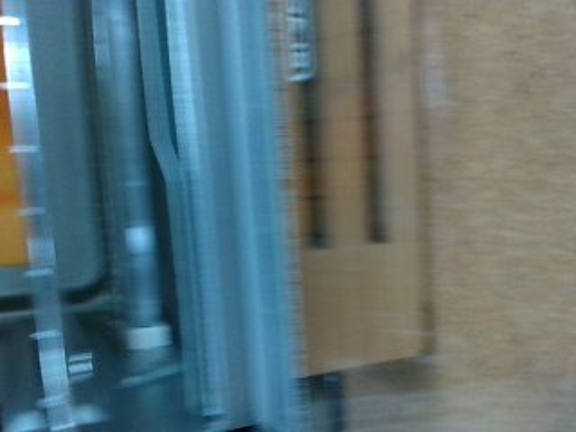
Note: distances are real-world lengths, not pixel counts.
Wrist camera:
dist the spot at pixel [58, 355] to the spot at pixel [539, 305] ... 146 mm
extra camera distance the spot at pixel [170, 362] compared to the spot at pixel [400, 234] ... 45 mm
camera depth of the spot at pixel [256, 58] ... 166 mm
closest between the spot at pixel [58, 355] and the spot at pixel [409, 369] ... the spot at pixel [58, 355]
camera-to-spot at pixel [539, 305] distance ... 165 mm
